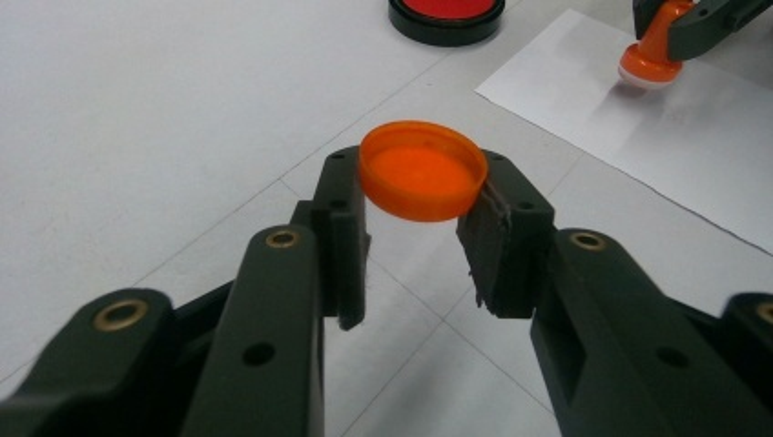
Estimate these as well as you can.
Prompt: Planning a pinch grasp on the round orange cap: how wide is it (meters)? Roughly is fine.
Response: 0.03 m

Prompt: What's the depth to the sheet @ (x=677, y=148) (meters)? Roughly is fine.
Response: 0.18 m

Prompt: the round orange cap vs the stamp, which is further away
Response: the stamp

